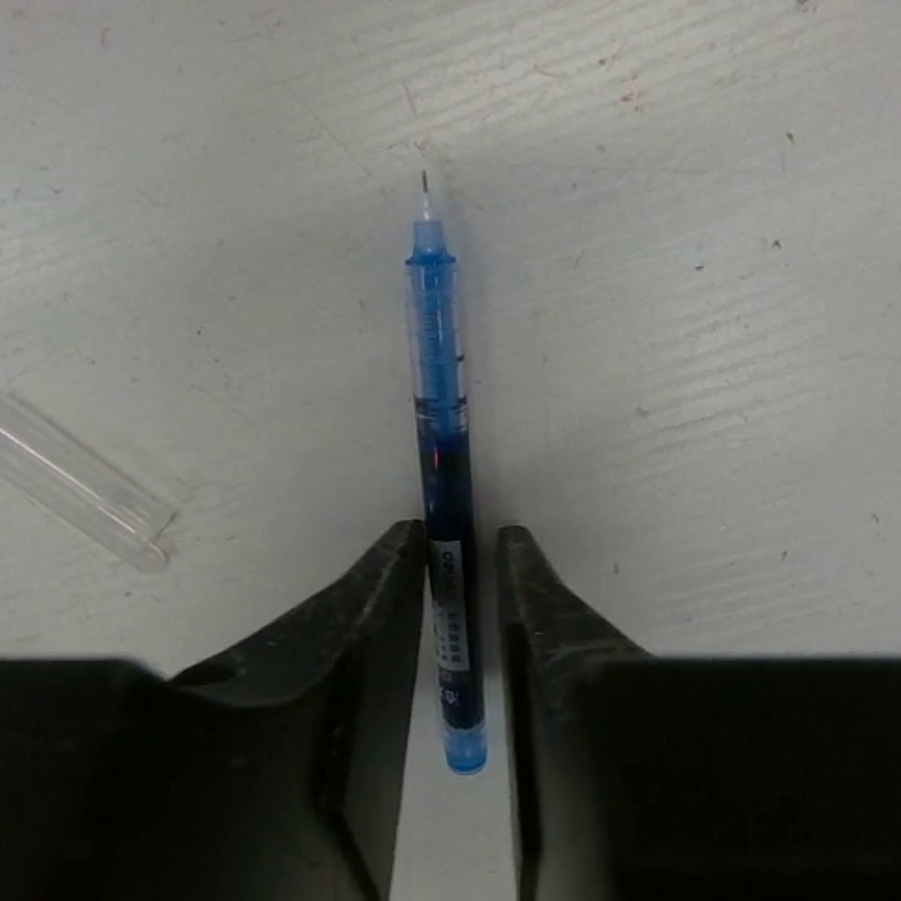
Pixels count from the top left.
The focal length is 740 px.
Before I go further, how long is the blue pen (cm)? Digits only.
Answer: 12.4
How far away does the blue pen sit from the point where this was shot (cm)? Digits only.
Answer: 13.4
